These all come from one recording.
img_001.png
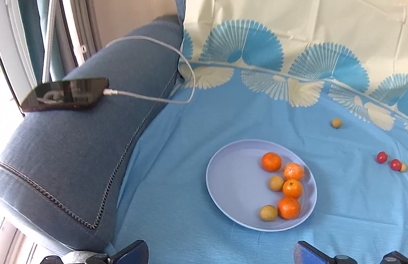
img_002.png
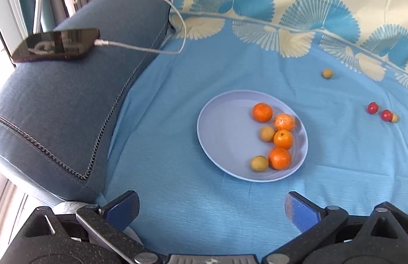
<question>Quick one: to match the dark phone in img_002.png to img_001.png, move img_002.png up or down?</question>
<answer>down</answer>
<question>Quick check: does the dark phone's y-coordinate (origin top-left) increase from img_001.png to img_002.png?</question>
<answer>no</answer>
